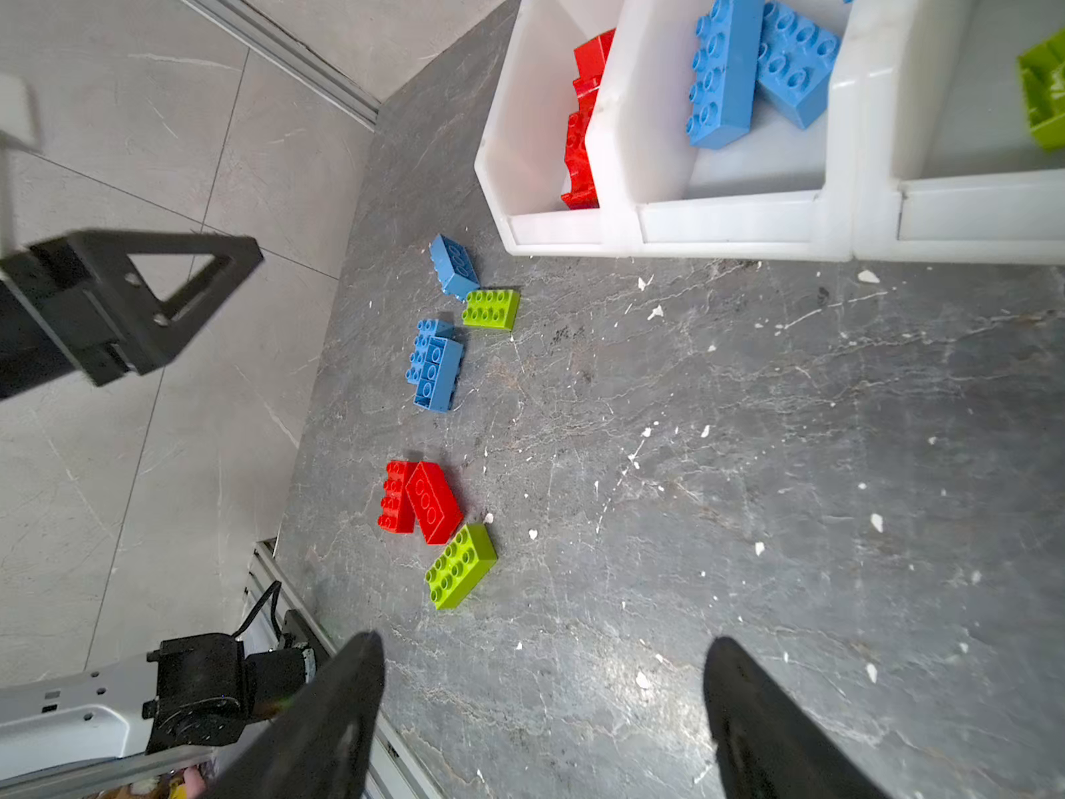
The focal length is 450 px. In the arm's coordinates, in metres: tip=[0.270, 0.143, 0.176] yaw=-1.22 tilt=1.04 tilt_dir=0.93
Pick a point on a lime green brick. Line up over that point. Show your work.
Lime green brick: pixel (494, 303)
Where the gripper would land: (778, 603)
Offset right in the image: about -0.197 m
Offset up in the image: about 0.222 m
Image right, in the arm's axes = (cos(yaw), sin(yaw)) = (cos(-1.22), sin(-1.22)) = (0.344, -0.939)
Image up, in the arm's axes = (-sin(yaw), cos(yaw)) = (0.939, 0.344)
Move = offset right * image right + offset up * image up = -0.197 * (0.344, -0.939) + 0.222 * (0.939, 0.344) = (0.141, 0.261) m
Goal = tip + move = (0.270, 0.143) + (0.141, 0.261) = (0.411, 0.404) m
Distance to move = sqrt(0.141^2 + 0.261^2) = 0.297 m
Lined up before the move (within 0.02 m)? 0.297 >= 0.02, so no
